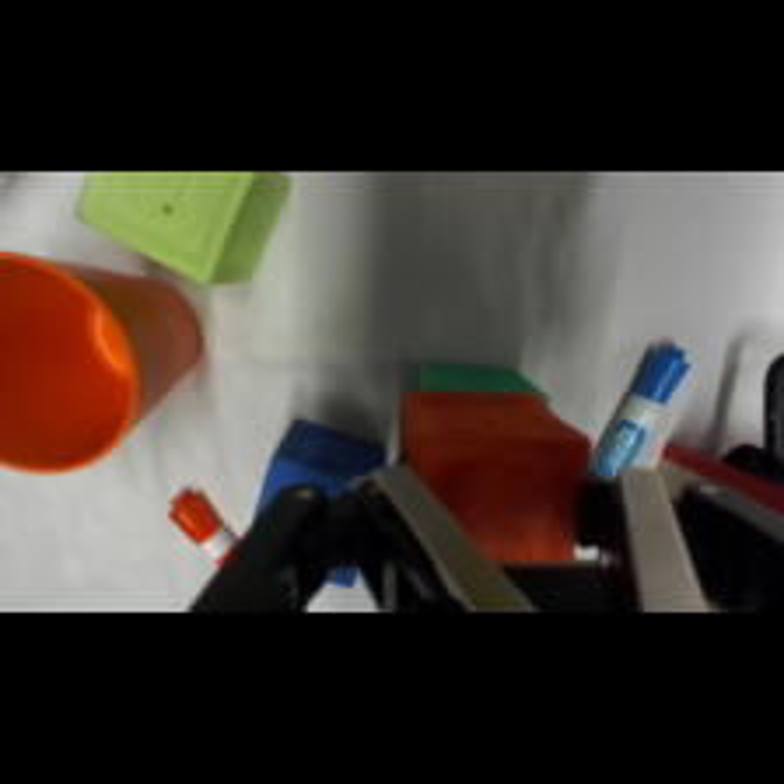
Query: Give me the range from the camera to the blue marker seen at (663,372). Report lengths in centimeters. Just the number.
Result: 21.8
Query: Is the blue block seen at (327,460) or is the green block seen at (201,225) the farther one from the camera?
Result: blue block
